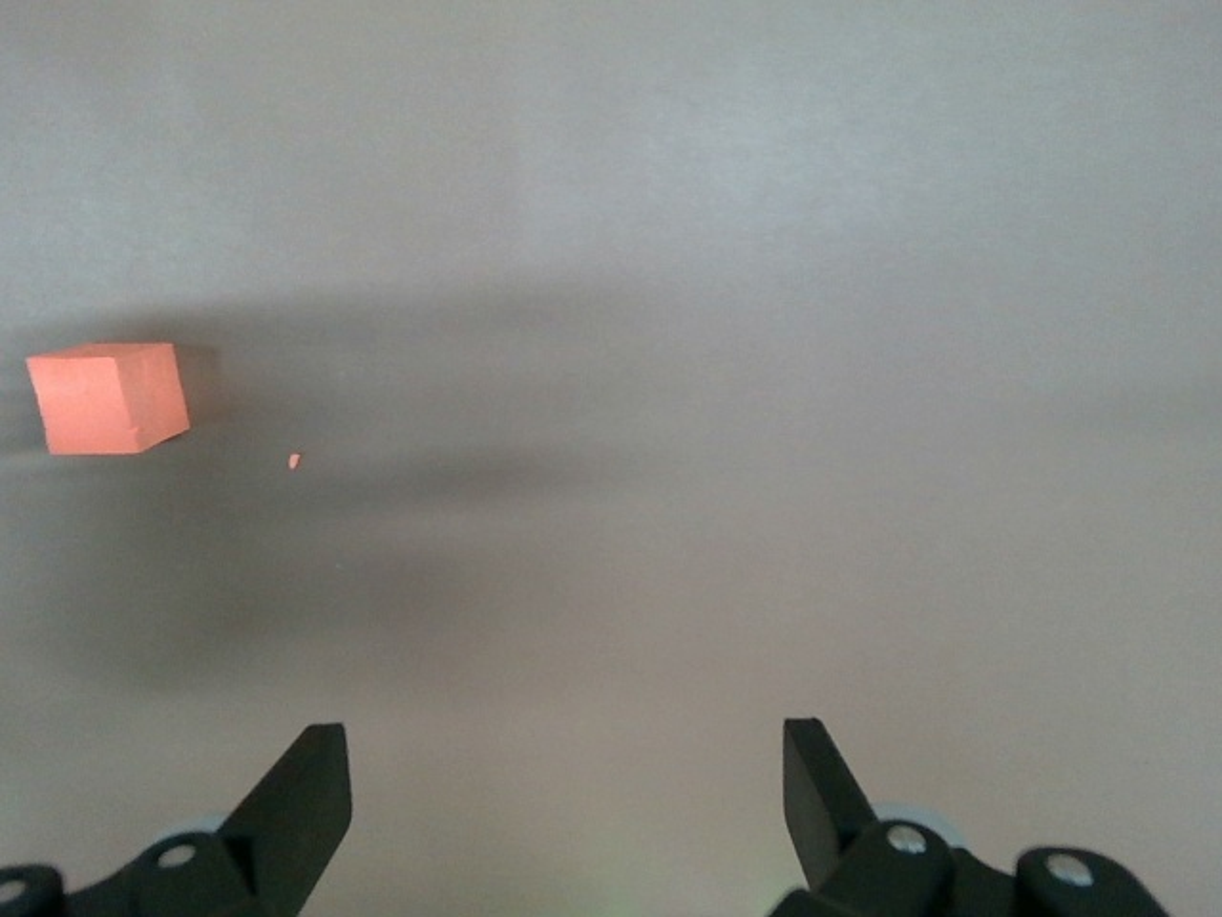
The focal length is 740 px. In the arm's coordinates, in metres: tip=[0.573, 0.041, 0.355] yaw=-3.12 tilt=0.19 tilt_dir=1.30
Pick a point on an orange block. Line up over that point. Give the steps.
Orange block: pixel (111, 400)
Going straight down, the gripper lands at: (622, 393)
Offset right in the image ≈ -0.316 m
Offset up in the image ≈ 0.012 m
Image right, in the arm's axes = (cos(yaw), sin(yaw)) = (cos(-3.12), sin(-3.12)) = (-1.000, -0.022)
Image up, in the arm's axes = (-sin(yaw), cos(yaw)) = (0.022, -1.000)
Move = offset right * image right + offset up * image up = -0.316 * (-1.000, -0.022) + 0.012 * (0.022, -1.000) = (0.316, -0.005) m
New position = tip + move = (0.573, 0.041) + (0.316, -0.005) = (0.889, 0.036) m
Distance to move = sqrt(0.316^2 + (-0.005)^2) = 0.316 m
Lined up before moving (within 0.02 m)? 0.316 >= 0.02, so no
